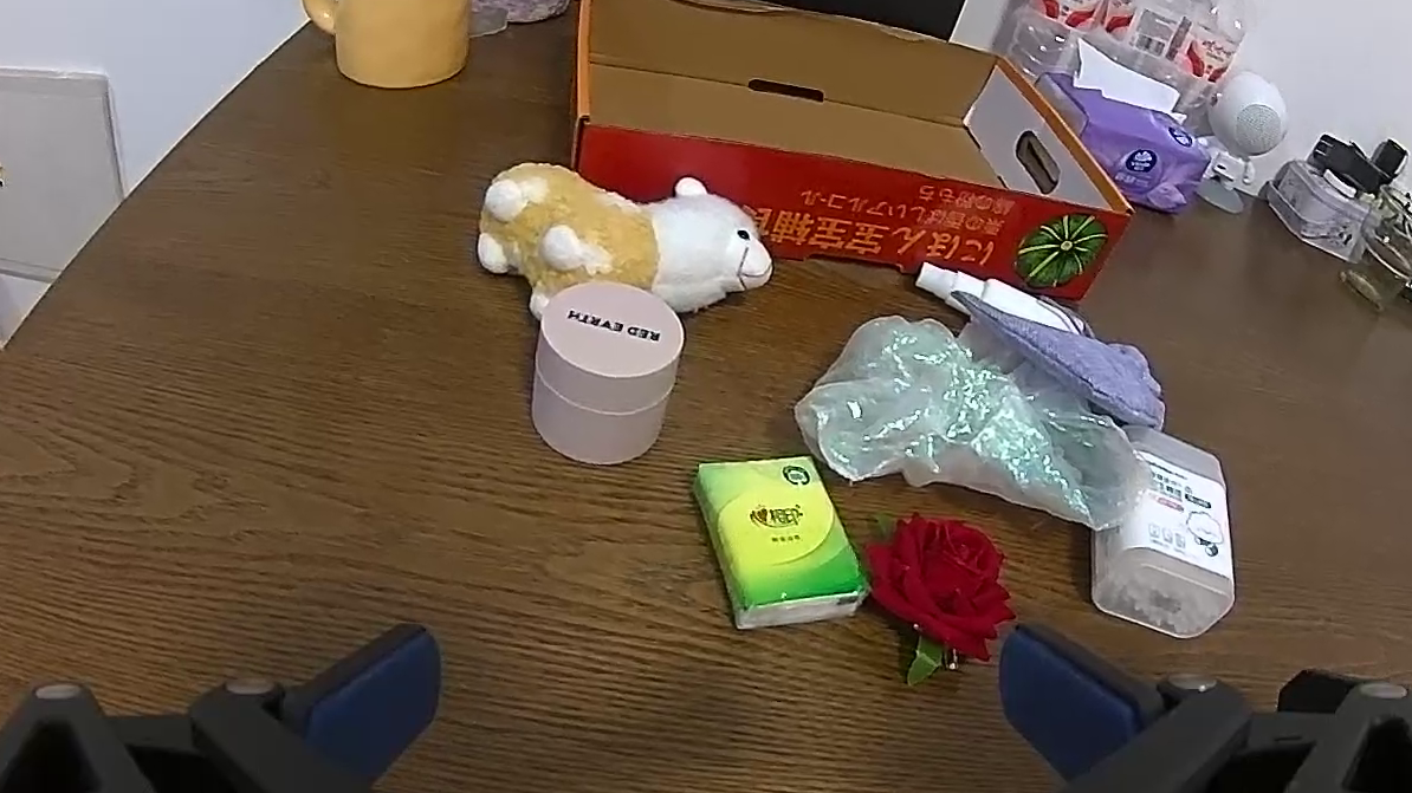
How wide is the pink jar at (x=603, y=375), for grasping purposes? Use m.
0.055m.
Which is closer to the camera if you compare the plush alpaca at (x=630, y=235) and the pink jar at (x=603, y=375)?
The pink jar.
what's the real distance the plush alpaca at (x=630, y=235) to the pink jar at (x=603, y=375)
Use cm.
8.3cm.
